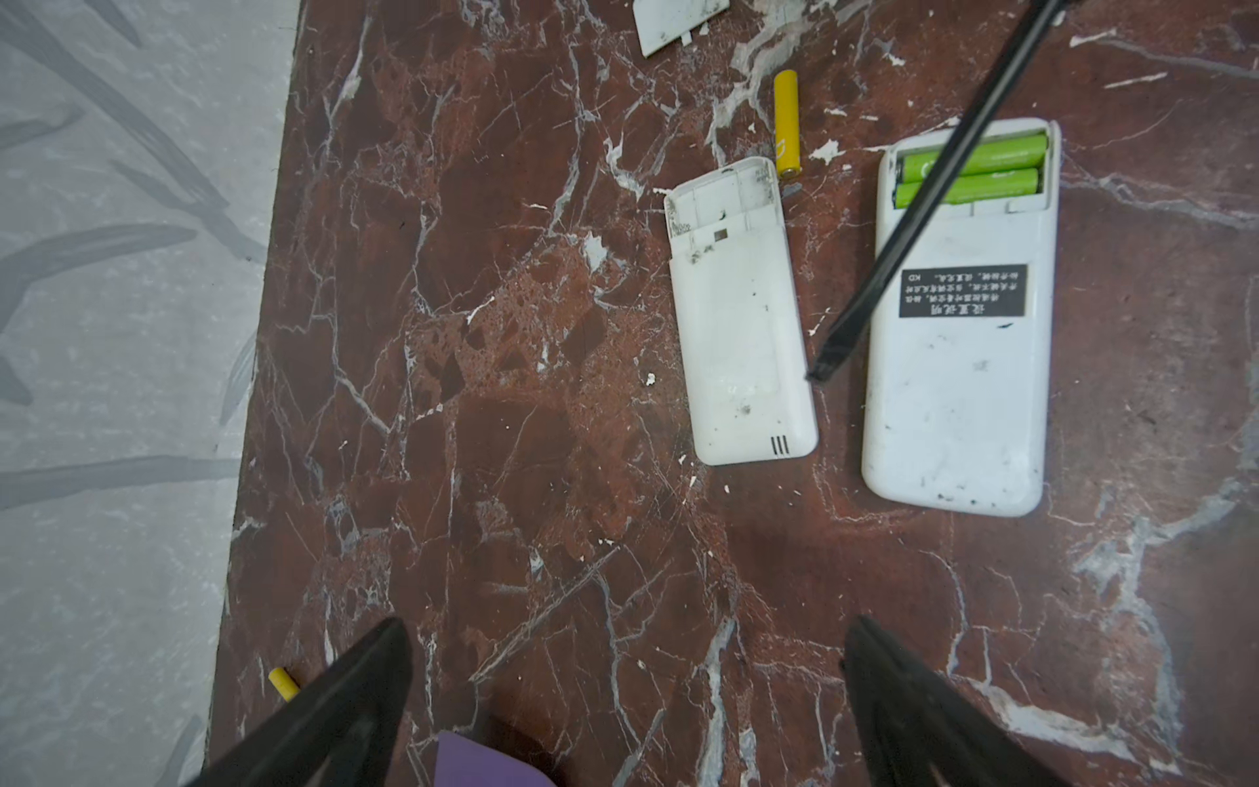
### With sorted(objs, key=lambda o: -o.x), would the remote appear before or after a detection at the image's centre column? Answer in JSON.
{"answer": "before"}

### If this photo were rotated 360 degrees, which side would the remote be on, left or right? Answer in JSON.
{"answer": "right"}

